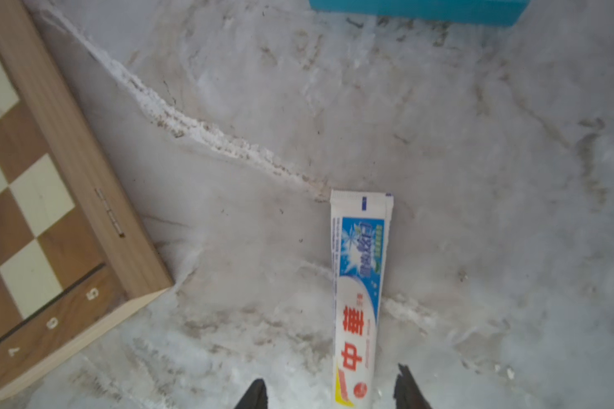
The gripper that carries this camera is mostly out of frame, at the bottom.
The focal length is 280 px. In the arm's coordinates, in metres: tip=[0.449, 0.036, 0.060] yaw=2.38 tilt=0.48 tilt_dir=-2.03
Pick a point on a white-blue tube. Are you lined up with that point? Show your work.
White-blue tube: pixel (358, 289)
Going straight down, the gripper lands at: (343, 360)
Error right in the picture ≈ 0.006 m
Error up in the picture ≈ 0.028 m
Picture right, in the arm's axes = (cos(yaw), sin(yaw)) = (cos(2.38), sin(2.38)) = (-0.724, 0.690)
Picture up, in the arm's axes = (-sin(yaw), cos(yaw)) = (-0.690, -0.724)
Move = error right * picture right + error up * picture up = 0.006 * (-0.724, 0.690) + 0.028 * (-0.690, -0.724) = (-0.024, -0.016) m
New position = tip + move = (0.449, 0.036) + (-0.024, -0.016) = (0.425, 0.020) m
Length of the move = sqrt((-0.024)^2 + (-0.016)^2) = 0.029 m
Lined up (within 0.02 m)? 0.029 >= 0.02, so no
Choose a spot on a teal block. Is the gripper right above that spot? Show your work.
Teal block: pixel (417, 4)
Going straight down, the gripper lands at: (343, 360)
Error right in the picture ≈ 0.030 m
Error up in the picture ≈ 0.141 m
Picture right, in the arm's axes = (cos(yaw), sin(yaw)) = (cos(2.38), sin(2.38)) = (-0.724, 0.690)
Picture up, in the arm's axes = (-sin(yaw), cos(yaw)) = (-0.690, -0.724)
Move = error right * picture right + error up * picture up = 0.030 * (-0.724, 0.690) + 0.141 * (-0.690, -0.724) = (-0.119, -0.081) m
New position = tip + move = (0.449, 0.036) + (-0.119, -0.081) = (0.330, -0.045) m
Length of the move = sqrt((-0.119)^2 + (-0.081)^2) = 0.144 m
Lined up (within 0.02 m)? 0.144 >= 0.02, so no
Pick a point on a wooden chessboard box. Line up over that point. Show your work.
Wooden chessboard box: pixel (16, 201)
Going straight down, the gripper lands at: (343, 360)
Error right in the picture ≈ -0.143 m
Error up in the picture ≈ 0.064 m
Picture right, in the arm's axes = (cos(yaw), sin(yaw)) = (cos(2.38), sin(2.38)) = (-0.724, 0.690)
Picture up, in the arm's axes = (-sin(yaw), cos(yaw)) = (-0.690, -0.724)
Move = error right * picture right + error up * picture up = -0.143 * (-0.724, 0.690) + 0.064 * (-0.690, -0.724) = (0.059, -0.145) m
New position = tip + move = (0.449, 0.036) + (0.059, -0.145) = (0.508, -0.109) m
Length of the move = sqrt(0.059^2 + (-0.145)^2) = 0.157 m
Lined up to begin with (within 0.02 m)? 0.157 >= 0.02, so no
